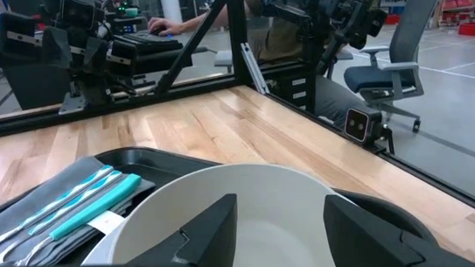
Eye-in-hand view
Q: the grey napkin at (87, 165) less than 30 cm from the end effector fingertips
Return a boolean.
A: false
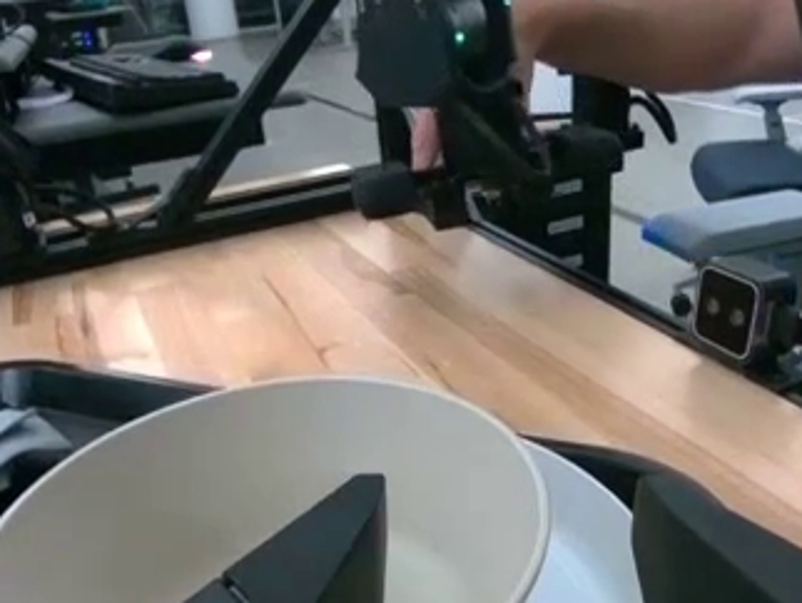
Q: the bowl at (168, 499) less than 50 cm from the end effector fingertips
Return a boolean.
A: true
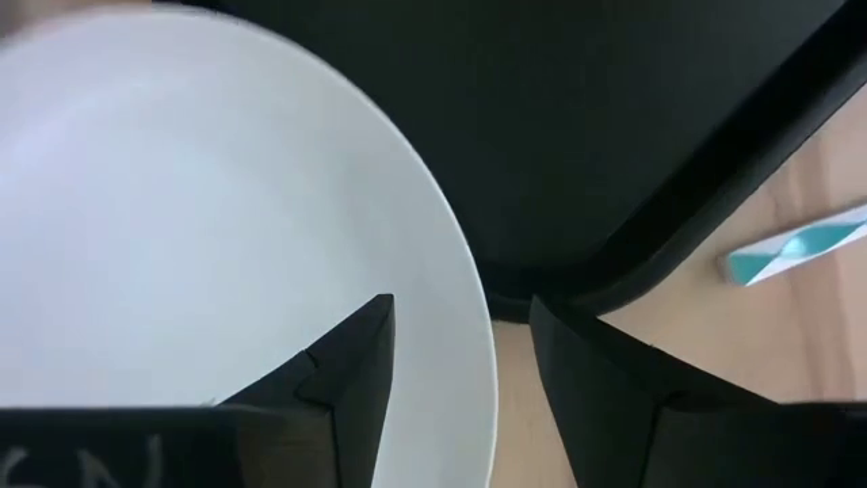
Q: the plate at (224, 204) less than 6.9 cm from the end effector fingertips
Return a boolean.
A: false
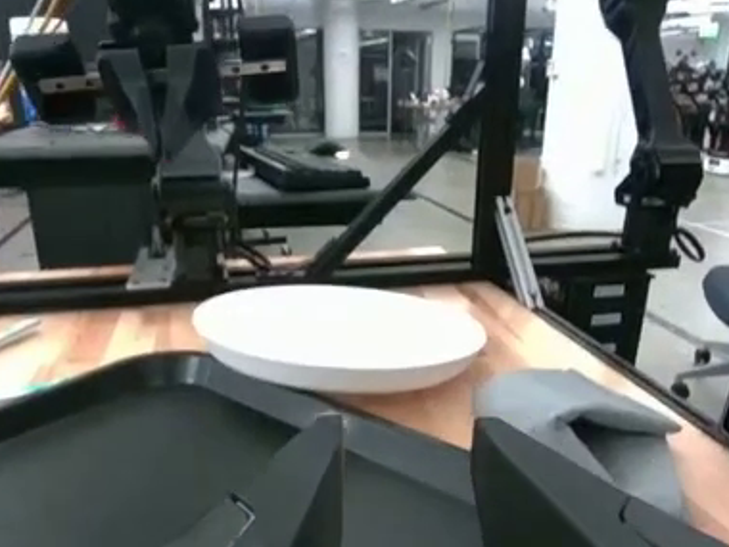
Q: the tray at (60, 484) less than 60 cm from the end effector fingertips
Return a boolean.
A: true
